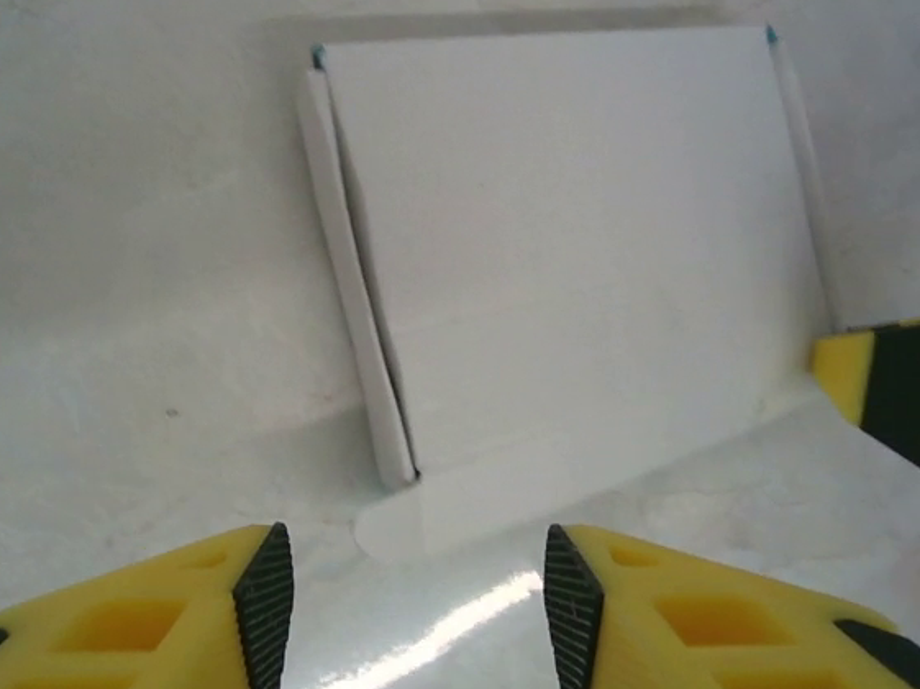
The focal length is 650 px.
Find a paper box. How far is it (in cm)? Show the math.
Pixel: (569, 230)
Edges: (540, 34), (601, 490)
Apparent span = sqrt((601 - 540)^2 + (490 - 34)^2) = 460 px
Real span ≈ 15.7 cm
Distance = focal length * real span / apparent span = 650 * 15.7 / 460 = 22.2 cm
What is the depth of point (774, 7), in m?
0.308
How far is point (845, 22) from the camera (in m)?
0.327
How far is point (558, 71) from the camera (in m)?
0.222
